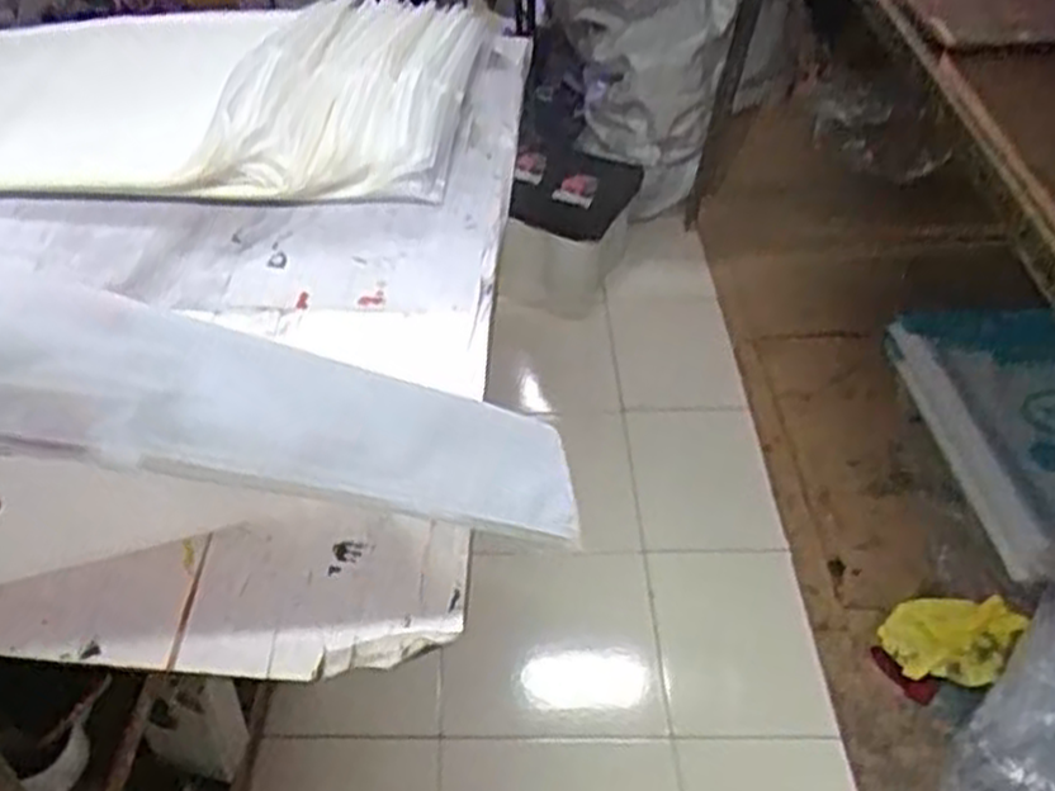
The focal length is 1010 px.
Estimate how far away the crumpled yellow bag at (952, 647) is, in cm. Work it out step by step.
Opposite edges: (876, 629), (1029, 624)
Physical size ≈ 20.3 cm
Size in the image = √((1029 - 876)² + (629 - 624)²) = 153 px
Distance from the camera = focal length · physical size / size in the image = 1010 · 20.3 / 153 = 134.0 cm
